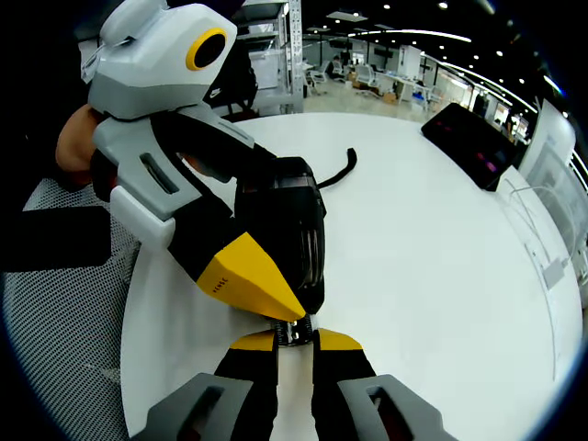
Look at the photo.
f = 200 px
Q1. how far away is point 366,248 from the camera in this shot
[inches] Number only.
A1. 6.7

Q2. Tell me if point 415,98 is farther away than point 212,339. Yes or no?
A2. yes

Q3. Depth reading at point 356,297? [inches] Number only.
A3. 5.7

